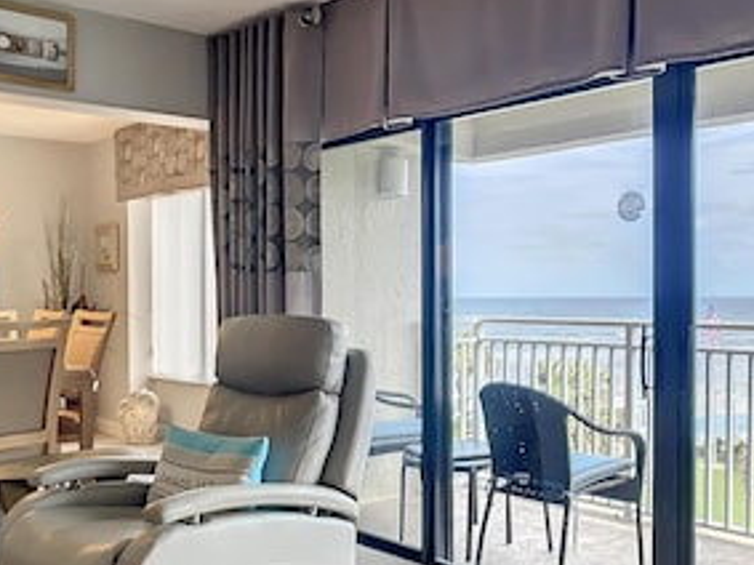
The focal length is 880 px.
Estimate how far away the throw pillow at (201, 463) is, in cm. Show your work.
Edge pixels: (156, 462), (266, 462)
True size ≈ 34.6 cm
Apparent size = 266 - 156 = 110 px
Depth = focal length · true size / apparent size = 880 · 34.6 / 110 = 276.8 cm
